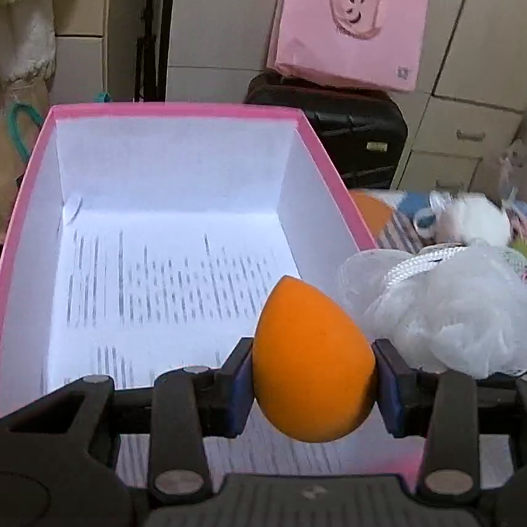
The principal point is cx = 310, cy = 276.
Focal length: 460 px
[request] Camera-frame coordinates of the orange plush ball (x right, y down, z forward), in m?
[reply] (0.000, 0.031, 0.120)
